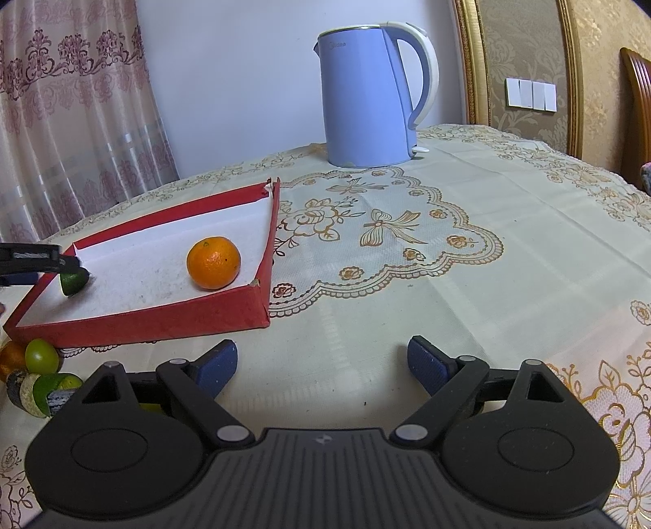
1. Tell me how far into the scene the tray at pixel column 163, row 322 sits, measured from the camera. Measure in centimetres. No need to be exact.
18 centimeters
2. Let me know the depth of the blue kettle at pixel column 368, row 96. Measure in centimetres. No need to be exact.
39 centimeters
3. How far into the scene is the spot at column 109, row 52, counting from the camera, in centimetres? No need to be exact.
76 centimeters
